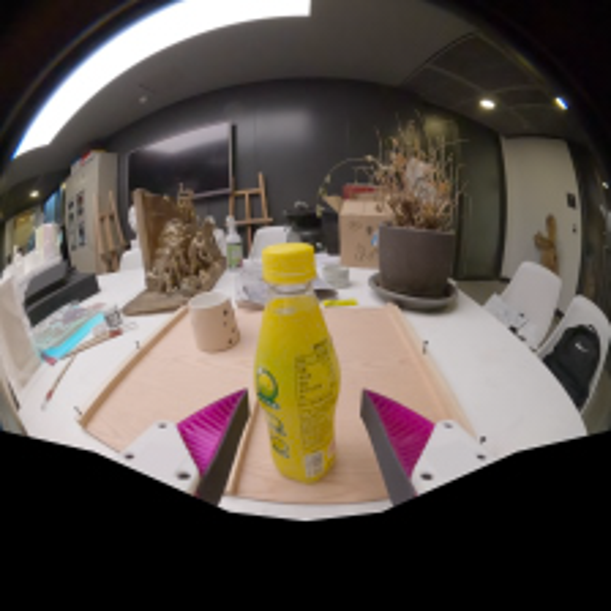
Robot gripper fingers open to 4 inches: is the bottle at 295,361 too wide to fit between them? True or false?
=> False
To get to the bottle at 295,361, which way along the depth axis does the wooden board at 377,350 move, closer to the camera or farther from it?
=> closer
